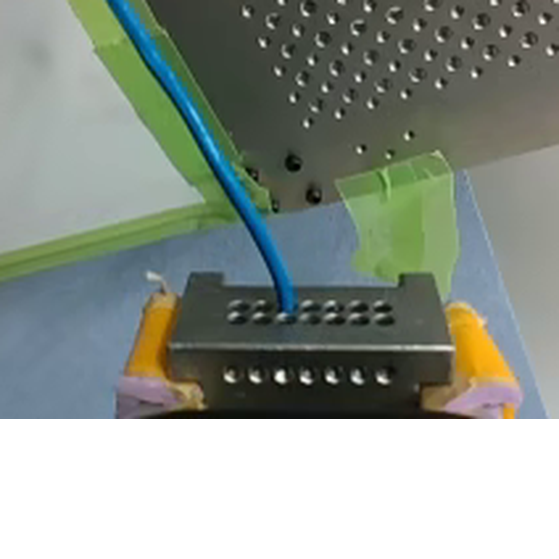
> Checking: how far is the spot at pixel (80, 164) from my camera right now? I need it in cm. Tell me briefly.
The depth of the spot at pixel (80, 164) is 51.1 centimetres.
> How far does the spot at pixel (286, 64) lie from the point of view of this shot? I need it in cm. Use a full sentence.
Seen from the camera, the spot at pixel (286, 64) lies at a depth of 43.8 centimetres.
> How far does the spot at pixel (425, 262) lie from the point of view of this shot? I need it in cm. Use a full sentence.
The distance from the camera to the spot at pixel (425, 262) comes out to 48.4 centimetres.
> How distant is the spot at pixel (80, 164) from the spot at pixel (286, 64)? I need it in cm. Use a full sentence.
The vector from the spot at pixel (286, 64) to the spot at pixel (80, 164) has a length of 15.8 centimetres.
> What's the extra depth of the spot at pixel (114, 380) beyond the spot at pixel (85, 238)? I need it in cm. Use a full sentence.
The camera's distance to the spot at pixel (114, 380) is greater than its distance to the spot at pixel (85, 238) by 13.3 centimetres.
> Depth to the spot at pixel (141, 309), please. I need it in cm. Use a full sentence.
From the lens, the spot at pixel (141, 309) is about 68.2 centimetres away.
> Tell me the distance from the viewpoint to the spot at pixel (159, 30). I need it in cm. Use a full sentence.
Seen from the camera, the spot at pixel (159, 30) lies at a depth of 42.9 centimetres.
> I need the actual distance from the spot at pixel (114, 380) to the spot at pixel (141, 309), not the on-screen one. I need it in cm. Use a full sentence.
The actual distance between the spot at pixel (114, 380) and the spot at pixel (141, 309) is close to 7.3 centimetres.
